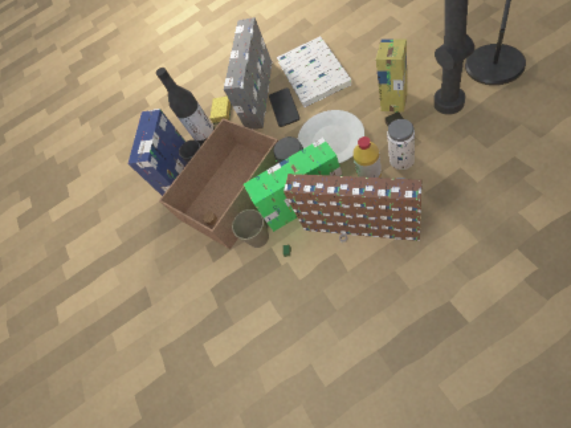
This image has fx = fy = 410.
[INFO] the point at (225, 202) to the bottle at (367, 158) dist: 42.9 cm
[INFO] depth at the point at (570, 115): 103.3 cm
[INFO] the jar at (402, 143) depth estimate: 98.0 cm
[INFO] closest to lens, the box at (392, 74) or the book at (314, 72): The box
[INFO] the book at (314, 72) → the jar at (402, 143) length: 46.7 cm
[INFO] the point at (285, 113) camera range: 127.1 cm
